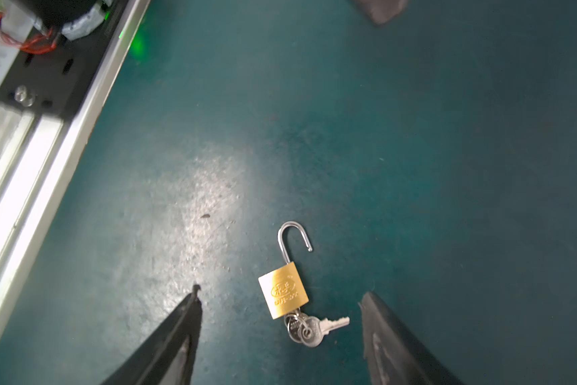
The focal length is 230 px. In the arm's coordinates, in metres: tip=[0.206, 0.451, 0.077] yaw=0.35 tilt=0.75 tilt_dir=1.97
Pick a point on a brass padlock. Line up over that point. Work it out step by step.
Brass padlock: pixel (281, 283)
Going straight down, the gripper lands at: (281, 285)
Error right in the image ≈ -0.001 m
Error up in the image ≈ 0.001 m
Image right, in the arm's axes = (cos(yaw), sin(yaw)) = (cos(0.35), sin(0.35)) = (0.939, 0.343)
Image up, in the arm's axes = (-sin(yaw), cos(yaw)) = (-0.343, 0.939)
Move = error right × image right + error up × image up = -0.001 × (0.939, 0.343) + 0.001 × (-0.343, 0.939) = (-0.001, 0.001) m
New position = tip + move = (0.206, 0.451) + (-0.001, 0.001) = (0.205, 0.452) m
Distance to move = √((-0.001)² + 0.001²) = 0.001 m
Already lined up (within 0.02 m)? 0.001 < 0.02, so yes
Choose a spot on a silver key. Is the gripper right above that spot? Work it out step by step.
Silver key: pixel (312, 335)
Going straight down, the gripper lands at: (281, 285)
Error right in the image ≈ 0.019 m
Error up in the image ≈ -0.028 m
Image right, in the arm's axes = (cos(yaw), sin(yaw)) = (cos(0.35), sin(0.35)) = (0.939, 0.343)
Image up, in the arm's axes = (-sin(yaw), cos(yaw)) = (-0.343, 0.939)
Move = error right × image right + error up × image up = 0.019 × (0.939, 0.343) + (-0.028) × (-0.343, 0.939) = (0.027, -0.020) m
New position = tip + move = (0.206, 0.451) + (0.027, -0.020) = (0.233, 0.431) m
Distance to move = √(0.027² + (-0.020)²) = 0.034 m
Lined up (within 0.02 m)? 0.034 ≥ 0.02, so no
